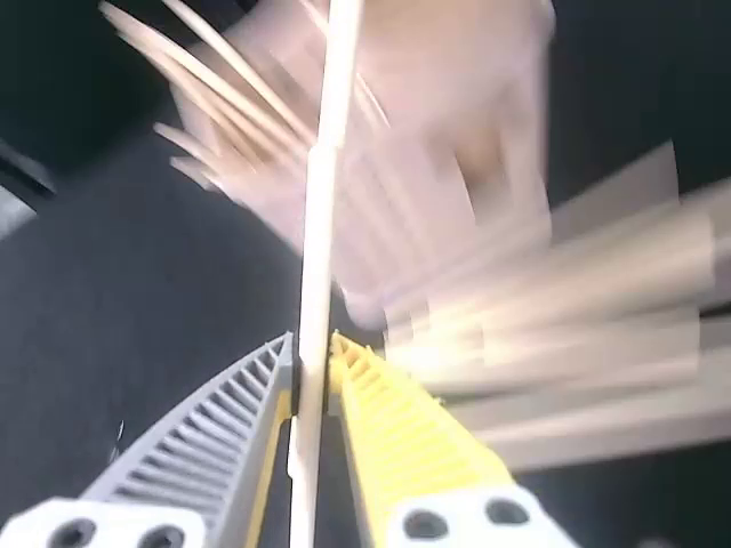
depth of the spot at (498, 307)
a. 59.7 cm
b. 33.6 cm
b
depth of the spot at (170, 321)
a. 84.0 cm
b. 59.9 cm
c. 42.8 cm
c
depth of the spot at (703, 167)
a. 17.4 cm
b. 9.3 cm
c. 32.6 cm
c
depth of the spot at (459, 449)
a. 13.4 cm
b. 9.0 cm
b
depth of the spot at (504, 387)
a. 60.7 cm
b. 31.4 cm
b
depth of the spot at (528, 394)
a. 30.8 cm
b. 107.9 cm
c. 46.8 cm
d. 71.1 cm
a
